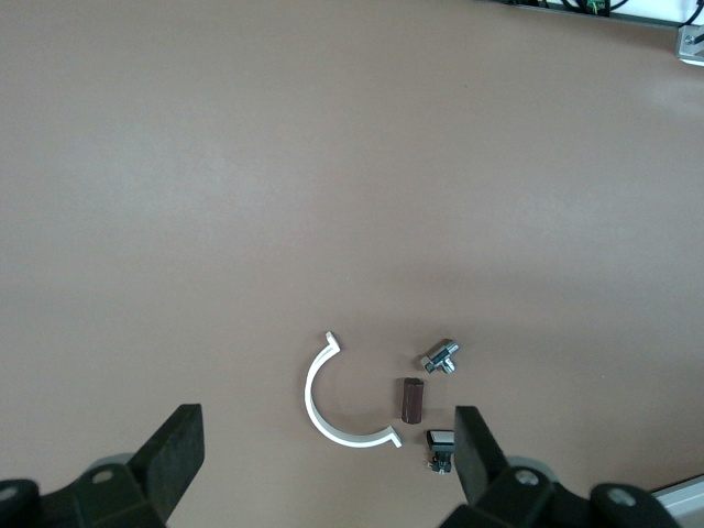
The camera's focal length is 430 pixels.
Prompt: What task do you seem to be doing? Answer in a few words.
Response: Perhaps picking up small parts

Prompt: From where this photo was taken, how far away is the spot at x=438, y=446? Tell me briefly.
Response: I'd say 62.8 centimeters.

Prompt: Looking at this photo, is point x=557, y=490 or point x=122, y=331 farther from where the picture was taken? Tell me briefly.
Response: Point x=122, y=331 is farther.

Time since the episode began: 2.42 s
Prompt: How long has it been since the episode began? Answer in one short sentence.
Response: It has been 2.42 s since the episode began.

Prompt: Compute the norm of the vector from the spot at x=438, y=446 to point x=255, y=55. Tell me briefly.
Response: Roughly 61.3 centimeters in a straight line.

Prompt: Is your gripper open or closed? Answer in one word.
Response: Open

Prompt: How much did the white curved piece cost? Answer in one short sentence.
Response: I can't tell its price from the photo.

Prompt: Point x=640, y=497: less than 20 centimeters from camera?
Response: yes

